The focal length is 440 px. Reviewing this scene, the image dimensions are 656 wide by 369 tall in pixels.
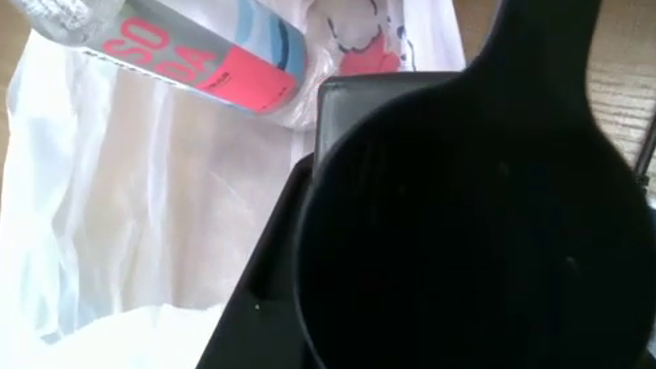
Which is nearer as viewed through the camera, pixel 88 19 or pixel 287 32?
pixel 88 19

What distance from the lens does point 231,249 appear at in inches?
12.31

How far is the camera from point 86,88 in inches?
9.95

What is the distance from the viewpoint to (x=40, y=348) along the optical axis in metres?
0.254

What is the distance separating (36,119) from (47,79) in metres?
0.024

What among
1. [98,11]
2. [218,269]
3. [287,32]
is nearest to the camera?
[98,11]

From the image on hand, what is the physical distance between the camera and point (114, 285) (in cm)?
30.1

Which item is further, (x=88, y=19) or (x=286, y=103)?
(x=286, y=103)

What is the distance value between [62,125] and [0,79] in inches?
14.27

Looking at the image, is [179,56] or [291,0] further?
[291,0]

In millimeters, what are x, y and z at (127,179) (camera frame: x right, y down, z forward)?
(-130, -3, 293)

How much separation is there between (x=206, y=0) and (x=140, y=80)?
4.67 inches

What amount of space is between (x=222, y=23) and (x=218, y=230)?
16.9 centimetres

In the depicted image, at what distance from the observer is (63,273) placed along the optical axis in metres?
0.260

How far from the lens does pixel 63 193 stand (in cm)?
25.9

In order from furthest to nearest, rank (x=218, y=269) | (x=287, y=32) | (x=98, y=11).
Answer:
(x=218, y=269) → (x=287, y=32) → (x=98, y=11)

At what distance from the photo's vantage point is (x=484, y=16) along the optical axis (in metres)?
0.232

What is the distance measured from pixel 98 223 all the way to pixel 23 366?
0.087m

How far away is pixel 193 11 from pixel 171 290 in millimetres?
218

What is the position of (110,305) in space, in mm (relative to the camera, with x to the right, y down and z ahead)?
(-143, 80, 296)

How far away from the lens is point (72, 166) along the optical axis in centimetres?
25.9

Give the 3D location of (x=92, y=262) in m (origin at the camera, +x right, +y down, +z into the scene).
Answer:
(-0.147, 0.049, 0.282)

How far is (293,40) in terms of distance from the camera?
0.232m
